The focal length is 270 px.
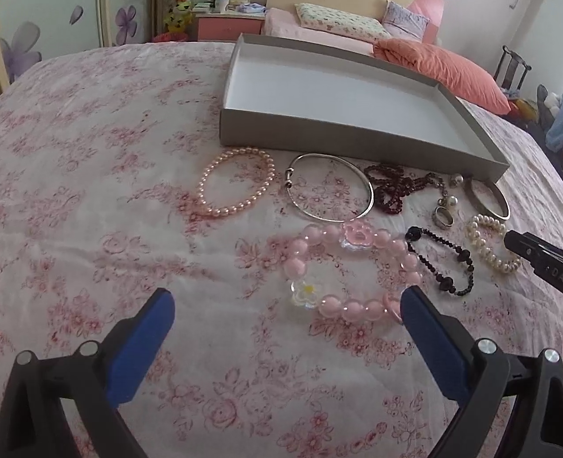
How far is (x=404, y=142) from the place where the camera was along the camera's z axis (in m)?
0.209

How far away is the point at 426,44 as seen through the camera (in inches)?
41.89

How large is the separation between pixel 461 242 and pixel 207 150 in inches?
8.86

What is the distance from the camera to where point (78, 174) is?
167 millimetres

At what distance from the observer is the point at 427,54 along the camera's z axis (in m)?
0.951

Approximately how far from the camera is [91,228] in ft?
0.482

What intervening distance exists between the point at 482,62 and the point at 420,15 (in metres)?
1.108

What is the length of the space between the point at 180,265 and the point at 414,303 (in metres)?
0.122

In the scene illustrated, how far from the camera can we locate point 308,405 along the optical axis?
116mm

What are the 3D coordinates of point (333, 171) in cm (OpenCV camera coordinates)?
(4.2, -4.6, 21.3)

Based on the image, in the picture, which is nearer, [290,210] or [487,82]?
[290,210]

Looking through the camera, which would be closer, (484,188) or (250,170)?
(250,170)

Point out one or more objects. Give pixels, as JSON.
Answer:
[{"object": "peach pearl bracelet", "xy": [237, 183]}, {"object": "small ring", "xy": [444, 219]}, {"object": "black bead bracelet", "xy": [445, 263]}, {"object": "thin silver bangle", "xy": [330, 187]}]

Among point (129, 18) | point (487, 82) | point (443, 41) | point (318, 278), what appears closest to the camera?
point (318, 278)

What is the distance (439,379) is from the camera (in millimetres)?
69

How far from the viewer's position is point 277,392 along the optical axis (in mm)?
119

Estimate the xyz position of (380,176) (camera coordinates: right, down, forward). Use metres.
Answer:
(0.086, -0.045, 0.221)

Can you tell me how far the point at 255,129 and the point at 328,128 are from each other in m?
0.056
